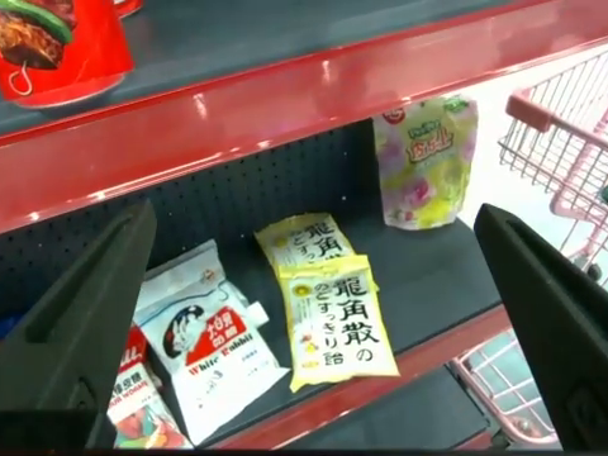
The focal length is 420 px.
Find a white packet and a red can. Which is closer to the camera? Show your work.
White packet: pixel (193, 321), depth ≈ 54.1 cm
Red can: pixel (50, 43), depth ≈ 17.5 cm
Compare the depths: 17.5 < 54.1
Closer: red can
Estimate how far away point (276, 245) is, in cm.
66.5
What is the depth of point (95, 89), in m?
0.194
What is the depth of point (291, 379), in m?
0.517
